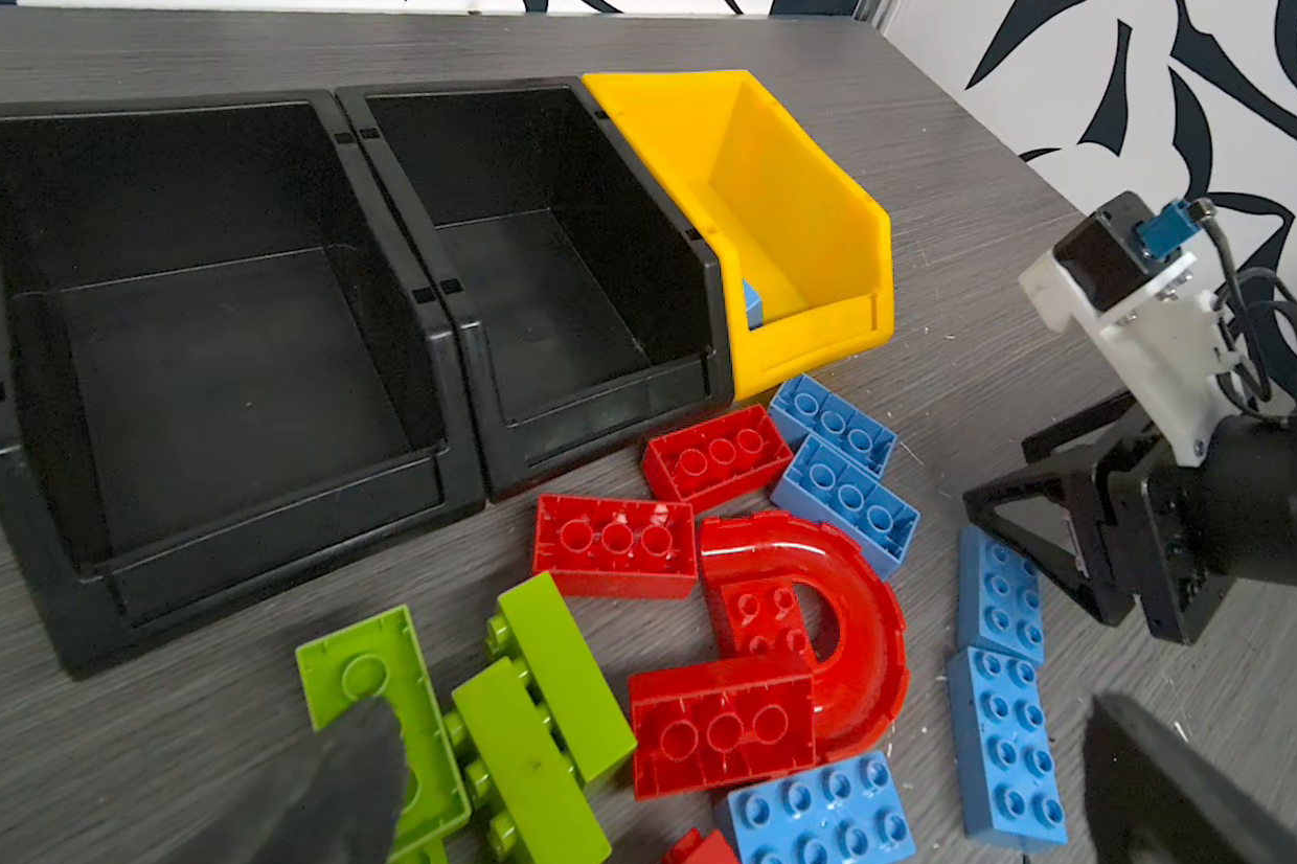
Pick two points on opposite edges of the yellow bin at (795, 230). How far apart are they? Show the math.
Physical span: about 19.2 cm
Opposite edges: (699, 73), (837, 359)
Apparent span = sqrt((837 - 699)^2 + (359 - 73)^2) = 318 px
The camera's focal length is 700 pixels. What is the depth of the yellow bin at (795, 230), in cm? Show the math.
Distance = focal length * physical span / apparent span = 700 * 19.2 / 318 = 42.3 cm
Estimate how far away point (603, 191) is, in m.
0.370
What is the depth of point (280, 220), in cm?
33.2
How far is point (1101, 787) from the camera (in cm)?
9.0
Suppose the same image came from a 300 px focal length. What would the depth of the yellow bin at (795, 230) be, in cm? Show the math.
Distance = focal length * physical span / apparent span = 300 * 19.2 / 318 = 18.1 cm
